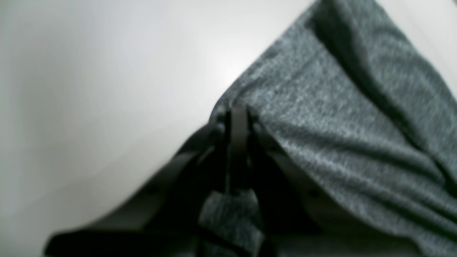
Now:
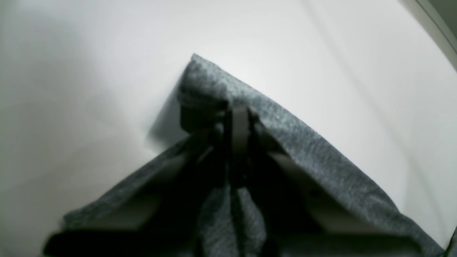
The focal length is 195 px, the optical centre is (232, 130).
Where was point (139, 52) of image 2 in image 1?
out of view
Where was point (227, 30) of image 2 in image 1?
out of view
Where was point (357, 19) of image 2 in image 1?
out of view
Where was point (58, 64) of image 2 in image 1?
out of view
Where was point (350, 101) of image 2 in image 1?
[443, 18]
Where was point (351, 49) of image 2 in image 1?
out of view
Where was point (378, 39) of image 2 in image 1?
out of view
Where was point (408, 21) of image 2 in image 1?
out of view
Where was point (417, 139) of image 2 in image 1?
out of view
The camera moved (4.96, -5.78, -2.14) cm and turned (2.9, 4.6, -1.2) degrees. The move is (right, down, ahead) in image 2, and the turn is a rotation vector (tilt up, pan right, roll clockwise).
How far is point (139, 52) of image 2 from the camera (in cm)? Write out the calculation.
Same point in image 1: out of view, so can't triangulate
Depth ≈ 15.0 cm
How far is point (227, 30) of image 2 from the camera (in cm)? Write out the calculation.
Same point in image 1: out of view, so can't triangulate
Depth ≈ 18.0 cm
